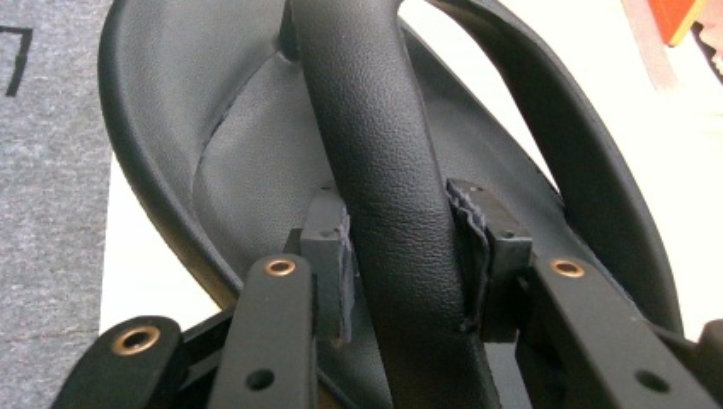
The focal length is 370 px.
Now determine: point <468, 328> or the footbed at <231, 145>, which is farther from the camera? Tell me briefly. The footbed at <231, 145> sits farther back.
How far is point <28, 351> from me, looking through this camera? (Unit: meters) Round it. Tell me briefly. Maybe 0.62 meters.
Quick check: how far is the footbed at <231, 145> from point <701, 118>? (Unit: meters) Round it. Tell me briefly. approx 0.24 meters
